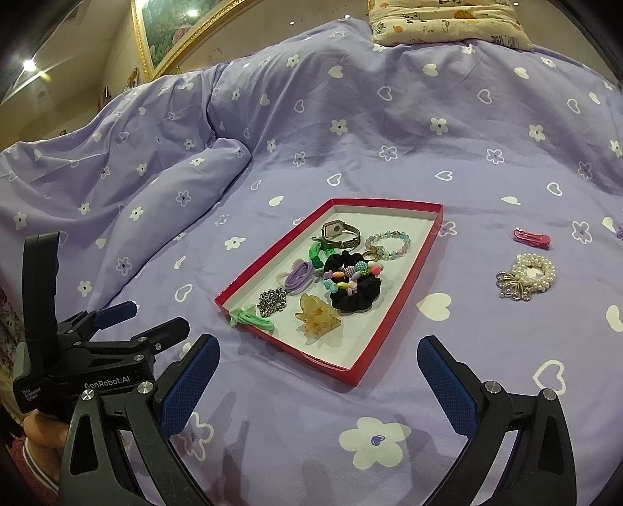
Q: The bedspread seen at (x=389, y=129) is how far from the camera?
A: That's 46 cm.
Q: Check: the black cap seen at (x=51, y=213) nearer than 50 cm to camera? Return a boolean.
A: I'd need a view that shows the black cap, and this one doesn't.
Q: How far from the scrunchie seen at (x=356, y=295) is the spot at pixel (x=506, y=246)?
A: I'd say 21 cm.
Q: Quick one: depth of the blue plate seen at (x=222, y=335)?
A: There isn't a blue plate in this view.
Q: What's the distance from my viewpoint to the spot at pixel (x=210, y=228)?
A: Depth: 54 cm.
